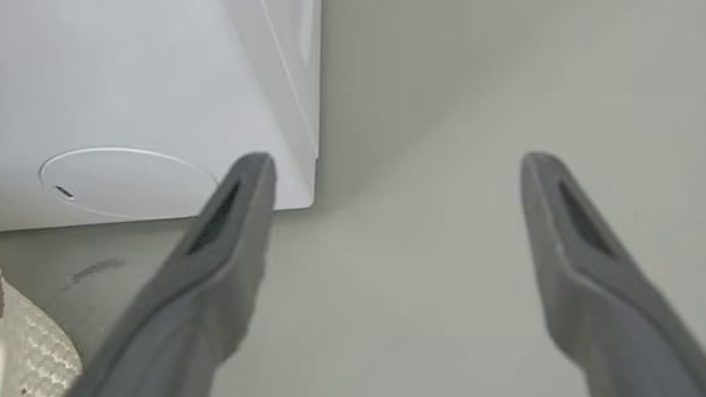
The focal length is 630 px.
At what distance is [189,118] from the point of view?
14.07 inches

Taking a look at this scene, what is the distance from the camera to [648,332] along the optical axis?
76 mm

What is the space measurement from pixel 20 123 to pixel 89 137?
0.036 meters

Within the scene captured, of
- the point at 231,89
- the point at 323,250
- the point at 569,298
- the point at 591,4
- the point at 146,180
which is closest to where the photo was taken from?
the point at 569,298

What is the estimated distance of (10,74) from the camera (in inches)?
12.42

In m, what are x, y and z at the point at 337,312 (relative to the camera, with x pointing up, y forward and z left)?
(-0.082, 0.466, 0.011)

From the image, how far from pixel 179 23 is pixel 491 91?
12.58 inches

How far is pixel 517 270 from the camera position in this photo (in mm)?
460

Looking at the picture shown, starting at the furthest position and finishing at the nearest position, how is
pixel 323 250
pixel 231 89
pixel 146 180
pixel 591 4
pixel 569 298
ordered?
1. pixel 591 4
2. pixel 323 250
3. pixel 146 180
4. pixel 231 89
5. pixel 569 298

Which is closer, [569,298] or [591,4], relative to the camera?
[569,298]

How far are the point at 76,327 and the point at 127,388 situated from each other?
46.3cm

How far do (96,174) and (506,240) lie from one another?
0.960 ft

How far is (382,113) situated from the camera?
21.27 inches

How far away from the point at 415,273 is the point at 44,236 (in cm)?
30.0

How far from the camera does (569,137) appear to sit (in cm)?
50.2

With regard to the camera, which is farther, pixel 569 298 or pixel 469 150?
pixel 469 150

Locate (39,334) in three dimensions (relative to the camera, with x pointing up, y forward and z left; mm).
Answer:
(-81, 391, 188)

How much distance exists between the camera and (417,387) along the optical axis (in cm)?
43.5

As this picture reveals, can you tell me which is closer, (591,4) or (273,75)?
(273,75)

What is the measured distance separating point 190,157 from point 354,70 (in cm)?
21.7

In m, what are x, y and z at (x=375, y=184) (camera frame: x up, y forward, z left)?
(0.012, 0.510, -0.019)

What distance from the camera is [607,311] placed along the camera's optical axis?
0.080 m

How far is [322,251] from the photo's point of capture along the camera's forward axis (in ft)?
1.606
